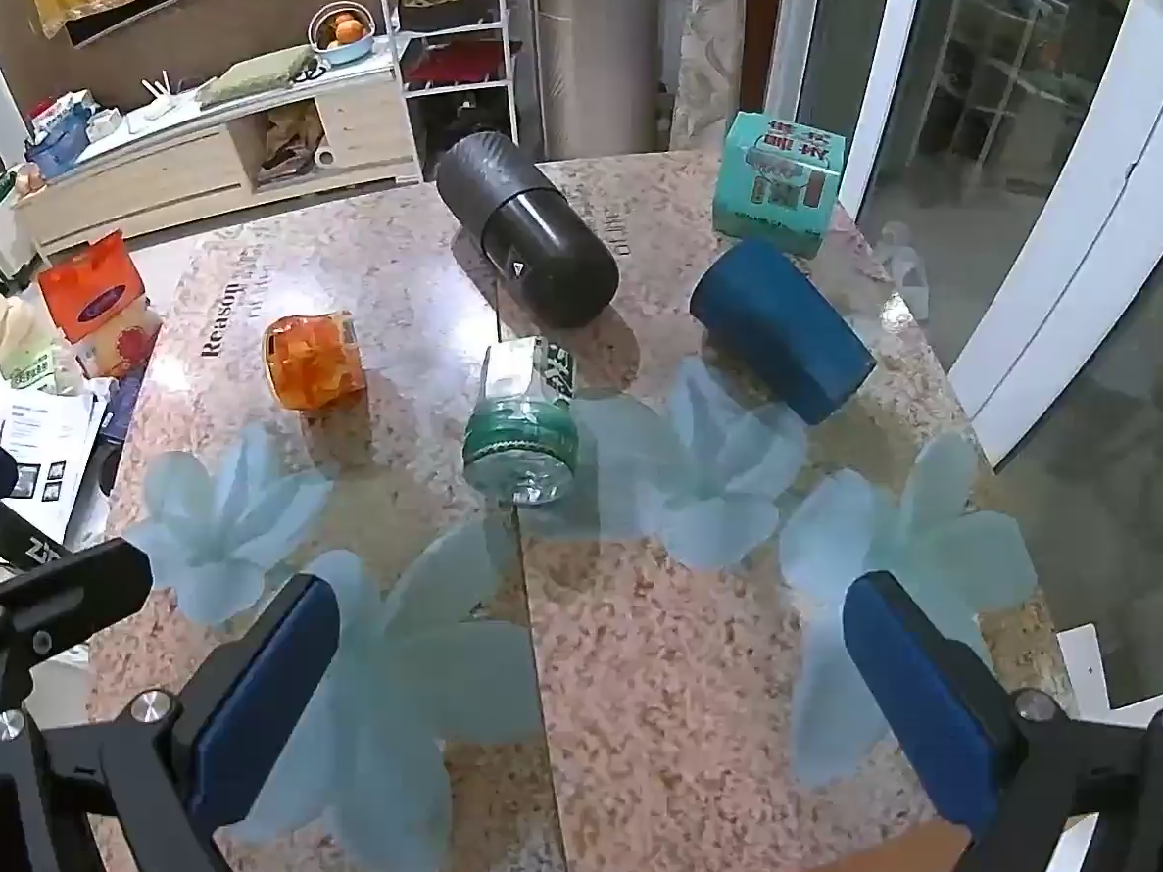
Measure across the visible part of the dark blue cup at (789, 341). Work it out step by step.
True size ≈ 12.2 cm
Opposite edges: (712, 264), (848, 400)
Size in the image = sqrt((848 - 712)^2 + (400 - 264)^2) = 192 px
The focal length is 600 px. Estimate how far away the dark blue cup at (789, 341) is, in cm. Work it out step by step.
Distance from the camera = focal length * true size / size in the image = 600 * 12.2 / 192 = 38.1 cm
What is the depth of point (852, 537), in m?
0.342
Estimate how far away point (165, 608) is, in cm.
31.2
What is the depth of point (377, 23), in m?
1.552
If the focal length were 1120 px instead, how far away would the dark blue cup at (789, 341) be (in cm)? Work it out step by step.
Distance from the camera = focal length * true size / size in the image = 1120 * 12.2 / 192 = 71.2 cm
